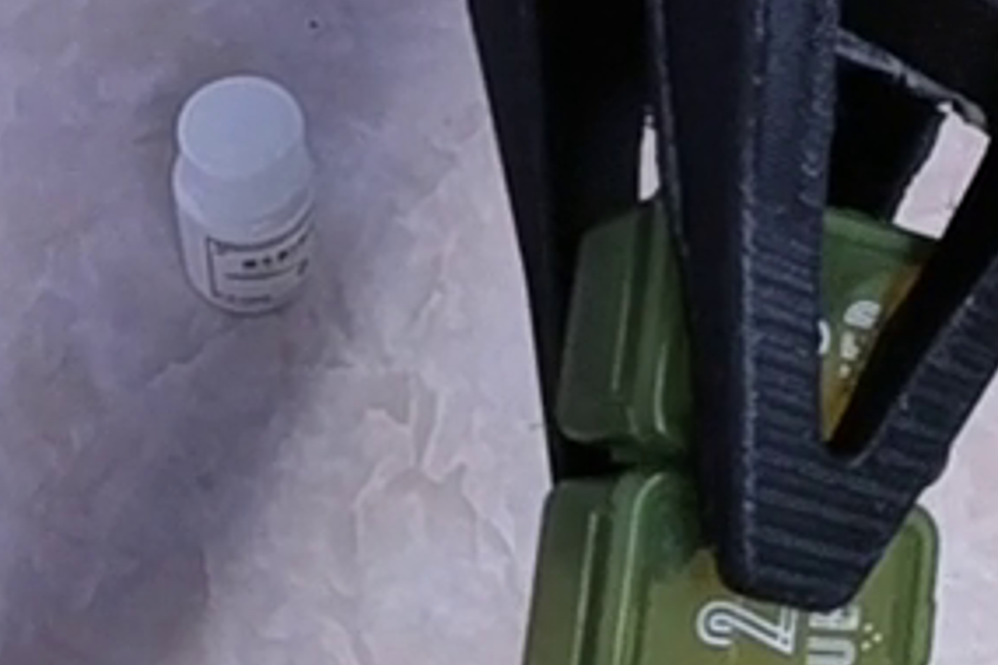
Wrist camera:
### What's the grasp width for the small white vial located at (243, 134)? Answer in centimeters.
The true width of the small white vial located at (243, 134) is 3.1 cm.

